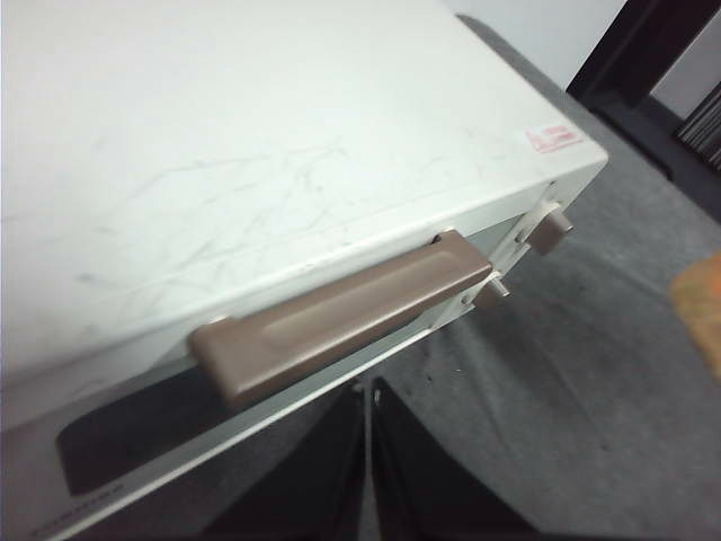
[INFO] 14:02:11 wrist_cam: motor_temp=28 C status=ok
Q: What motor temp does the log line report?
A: The log line reports a motor temp of 28 C.
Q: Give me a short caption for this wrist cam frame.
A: White appliance with a brown handle
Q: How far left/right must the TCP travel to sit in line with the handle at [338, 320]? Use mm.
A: 11 millimetres left
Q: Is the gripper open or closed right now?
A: It looks closed, with the dark fingertips close together at the bottom of the frame.
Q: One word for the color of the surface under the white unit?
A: Gray
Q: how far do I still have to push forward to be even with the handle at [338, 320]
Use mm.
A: 55 millimetres
